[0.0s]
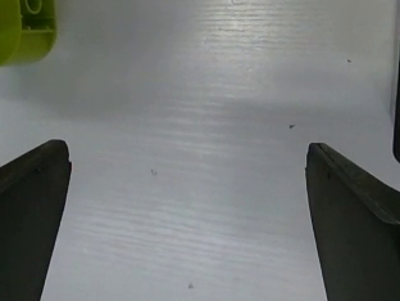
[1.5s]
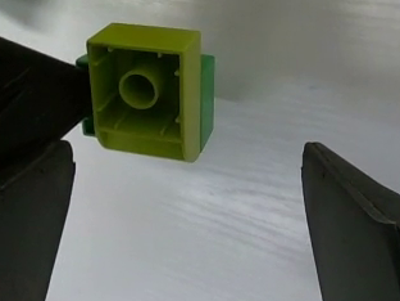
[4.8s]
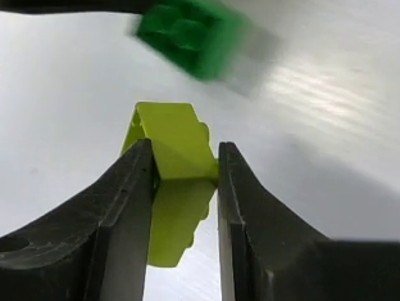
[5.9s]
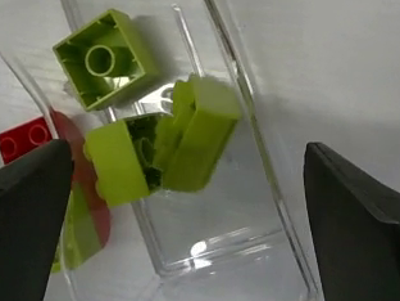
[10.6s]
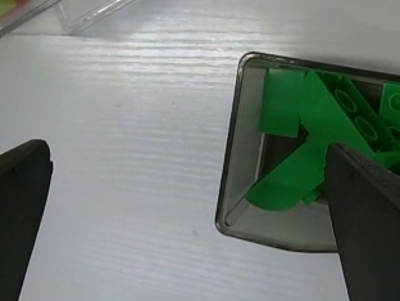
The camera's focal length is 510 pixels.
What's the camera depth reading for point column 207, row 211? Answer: Approximately 29 centimetres.
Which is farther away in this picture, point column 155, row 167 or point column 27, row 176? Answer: Point column 155, row 167.
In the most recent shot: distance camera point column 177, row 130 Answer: Approximately 29 centimetres.
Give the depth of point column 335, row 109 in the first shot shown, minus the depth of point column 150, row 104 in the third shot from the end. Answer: 7 centimetres.
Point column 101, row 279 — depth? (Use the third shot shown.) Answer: Approximately 8 centimetres.
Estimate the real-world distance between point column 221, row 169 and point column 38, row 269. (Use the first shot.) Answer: Approximately 13 centimetres.
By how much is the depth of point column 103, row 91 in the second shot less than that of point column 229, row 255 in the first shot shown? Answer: 10 centimetres.
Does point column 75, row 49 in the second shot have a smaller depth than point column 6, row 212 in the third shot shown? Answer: Yes.
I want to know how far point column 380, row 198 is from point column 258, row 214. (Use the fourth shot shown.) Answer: Approximately 13 centimetres.
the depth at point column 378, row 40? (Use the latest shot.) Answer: Approximately 25 centimetres.
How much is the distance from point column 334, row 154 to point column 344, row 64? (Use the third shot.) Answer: Approximately 4 centimetres.
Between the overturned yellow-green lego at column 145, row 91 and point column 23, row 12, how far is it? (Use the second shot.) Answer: Approximately 12 centimetres.
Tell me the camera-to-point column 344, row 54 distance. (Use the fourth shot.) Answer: Approximately 21 centimetres.
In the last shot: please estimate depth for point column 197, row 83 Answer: Approximately 28 centimetres.
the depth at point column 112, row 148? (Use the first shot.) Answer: Approximately 26 centimetres.
